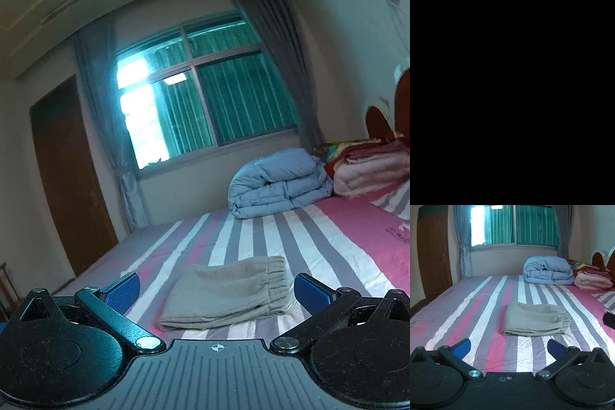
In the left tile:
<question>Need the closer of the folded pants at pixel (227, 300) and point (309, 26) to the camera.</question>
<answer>folded pants at pixel (227, 300)</answer>
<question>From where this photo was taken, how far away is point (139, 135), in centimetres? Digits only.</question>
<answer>233.2</answer>
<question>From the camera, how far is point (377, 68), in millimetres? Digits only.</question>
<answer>1002</answer>
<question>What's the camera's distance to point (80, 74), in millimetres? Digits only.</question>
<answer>2067</answer>
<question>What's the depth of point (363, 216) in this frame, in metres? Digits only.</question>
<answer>0.755</answer>
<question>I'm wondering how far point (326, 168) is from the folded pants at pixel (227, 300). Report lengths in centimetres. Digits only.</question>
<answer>93.3</answer>
